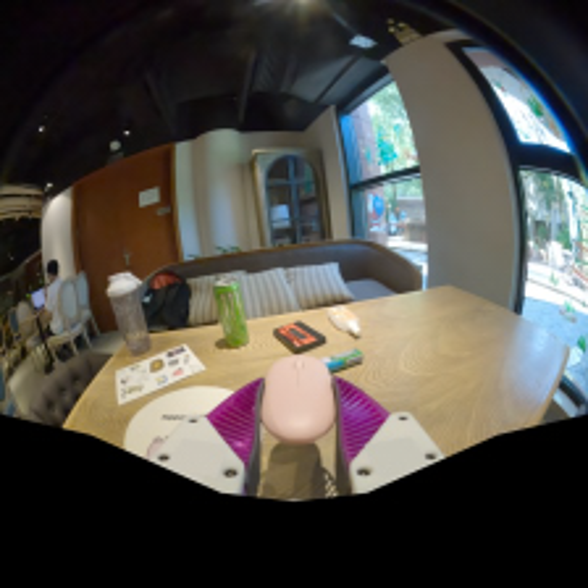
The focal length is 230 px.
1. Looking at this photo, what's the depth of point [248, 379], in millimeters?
394 millimeters
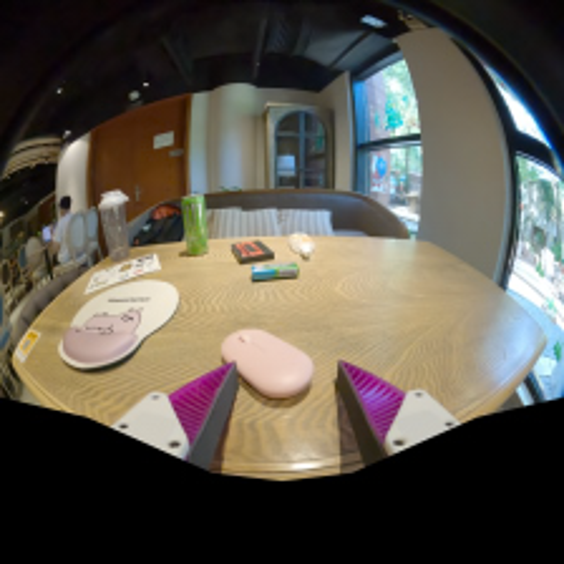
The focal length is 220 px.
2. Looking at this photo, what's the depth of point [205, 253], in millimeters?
532 millimeters
